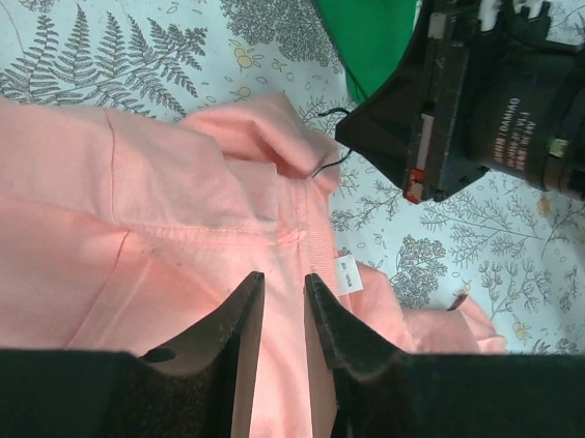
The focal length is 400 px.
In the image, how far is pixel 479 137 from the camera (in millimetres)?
182

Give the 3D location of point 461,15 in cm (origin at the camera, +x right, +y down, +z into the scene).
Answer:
(6.7, -8.2, 16.2)

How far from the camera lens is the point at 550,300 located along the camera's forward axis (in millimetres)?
398

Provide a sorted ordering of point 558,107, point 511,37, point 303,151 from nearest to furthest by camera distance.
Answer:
point 558,107 < point 511,37 < point 303,151

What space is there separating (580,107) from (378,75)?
8.17 inches

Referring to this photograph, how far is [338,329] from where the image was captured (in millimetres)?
92

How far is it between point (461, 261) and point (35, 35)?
14.23 inches

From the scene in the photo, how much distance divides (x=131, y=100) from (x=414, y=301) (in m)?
0.26

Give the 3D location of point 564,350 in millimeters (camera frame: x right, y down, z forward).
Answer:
(272, 132, 396)

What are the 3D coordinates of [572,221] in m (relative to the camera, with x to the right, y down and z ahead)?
(0.301, 0.002, 0.431)

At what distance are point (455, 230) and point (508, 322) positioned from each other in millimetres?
103

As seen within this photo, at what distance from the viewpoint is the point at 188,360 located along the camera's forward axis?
0.07 m

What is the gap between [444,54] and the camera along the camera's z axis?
0.552 ft

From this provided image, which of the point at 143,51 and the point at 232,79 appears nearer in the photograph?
the point at 143,51

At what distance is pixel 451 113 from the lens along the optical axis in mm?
178

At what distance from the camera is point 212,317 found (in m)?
0.10

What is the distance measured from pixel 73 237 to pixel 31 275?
2.7 cm

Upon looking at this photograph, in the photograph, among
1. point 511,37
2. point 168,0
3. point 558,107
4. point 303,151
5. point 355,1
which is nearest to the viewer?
point 558,107

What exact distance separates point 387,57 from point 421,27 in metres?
0.16

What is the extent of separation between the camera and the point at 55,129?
0.20 m

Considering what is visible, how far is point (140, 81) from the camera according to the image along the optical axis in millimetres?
270

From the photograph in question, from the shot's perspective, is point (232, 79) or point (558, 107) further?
point (232, 79)

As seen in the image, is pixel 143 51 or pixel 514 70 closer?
pixel 514 70
